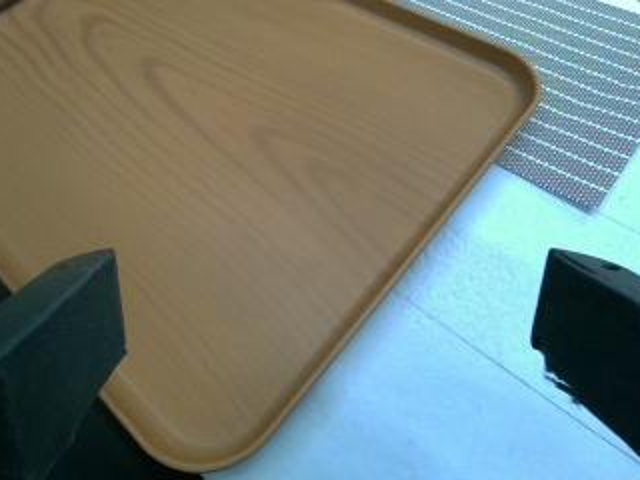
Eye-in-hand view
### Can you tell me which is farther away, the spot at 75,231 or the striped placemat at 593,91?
the striped placemat at 593,91

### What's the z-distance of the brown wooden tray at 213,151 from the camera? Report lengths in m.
about 0.234 m

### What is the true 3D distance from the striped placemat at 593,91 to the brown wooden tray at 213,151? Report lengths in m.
about 0.211 m

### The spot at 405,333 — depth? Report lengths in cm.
about 18.7 cm

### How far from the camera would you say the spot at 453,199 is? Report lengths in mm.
about 214 mm

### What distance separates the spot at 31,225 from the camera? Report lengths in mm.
about 215 mm

